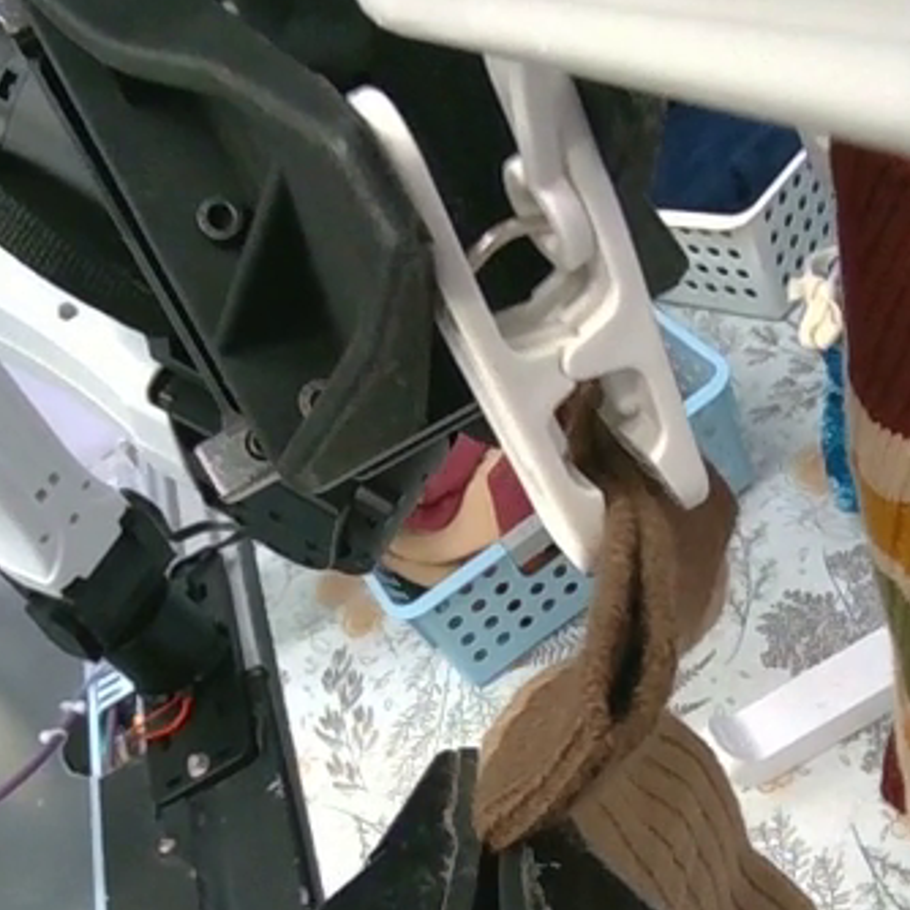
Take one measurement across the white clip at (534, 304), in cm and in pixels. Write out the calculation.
Real size ≈ 2.0 cm
Endpoints: (446, 339), (636, 265)
Apparent size = √((636 - 446)² + (339 - 265)²) = 204 px
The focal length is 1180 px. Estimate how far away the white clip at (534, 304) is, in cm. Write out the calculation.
Distance = focal length × real size / apparent size = 1180 × 2.0 / 204 = 11.6 cm
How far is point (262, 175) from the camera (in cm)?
14.4
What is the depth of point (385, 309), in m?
0.12
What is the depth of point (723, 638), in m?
0.59
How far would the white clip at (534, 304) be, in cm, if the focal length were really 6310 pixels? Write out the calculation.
Distance = focal length × real size / apparent size = 6310 × 2.0 / 204 = 61.9 cm
